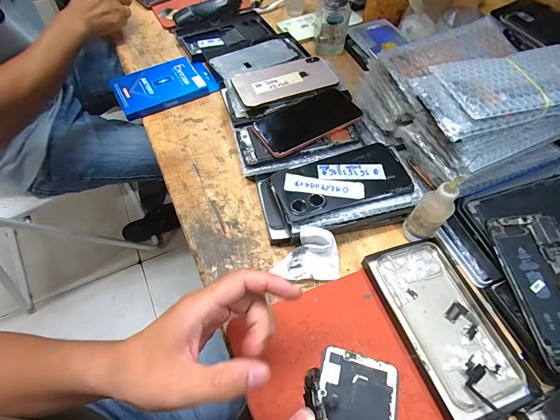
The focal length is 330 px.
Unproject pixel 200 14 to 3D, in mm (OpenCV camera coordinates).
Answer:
(-154, -377, 628)

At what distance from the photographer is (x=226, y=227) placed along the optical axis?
41.6cm

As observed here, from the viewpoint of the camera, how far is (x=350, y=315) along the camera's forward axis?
0.362 m

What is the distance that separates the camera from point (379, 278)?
0.380 meters

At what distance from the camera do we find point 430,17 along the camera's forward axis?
0.587 meters

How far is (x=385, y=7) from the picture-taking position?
628 millimetres

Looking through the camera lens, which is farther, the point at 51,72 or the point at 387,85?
the point at 51,72

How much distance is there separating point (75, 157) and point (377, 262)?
0.625 metres

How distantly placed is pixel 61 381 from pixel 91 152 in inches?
21.30

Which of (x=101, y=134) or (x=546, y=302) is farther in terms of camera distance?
(x=101, y=134)

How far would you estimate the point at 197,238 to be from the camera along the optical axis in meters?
0.405

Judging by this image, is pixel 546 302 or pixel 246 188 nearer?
pixel 546 302

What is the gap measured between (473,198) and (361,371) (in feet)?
0.785

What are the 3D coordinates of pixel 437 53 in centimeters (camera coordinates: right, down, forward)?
(18.8, -18.8, 41.4)

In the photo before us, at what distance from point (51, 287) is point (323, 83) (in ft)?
3.420

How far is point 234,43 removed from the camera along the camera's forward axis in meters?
0.612

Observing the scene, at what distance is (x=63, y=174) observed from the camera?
662 mm

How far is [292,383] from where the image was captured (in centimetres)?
32.5

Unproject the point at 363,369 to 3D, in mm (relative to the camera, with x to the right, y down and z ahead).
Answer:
(81, 158, 334)

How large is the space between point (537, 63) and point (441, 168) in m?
0.144

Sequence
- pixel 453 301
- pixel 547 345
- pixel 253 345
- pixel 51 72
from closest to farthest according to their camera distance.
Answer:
pixel 253 345 < pixel 547 345 < pixel 453 301 < pixel 51 72

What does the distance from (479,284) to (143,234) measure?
1.019 m

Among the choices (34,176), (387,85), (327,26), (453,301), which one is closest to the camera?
(453,301)
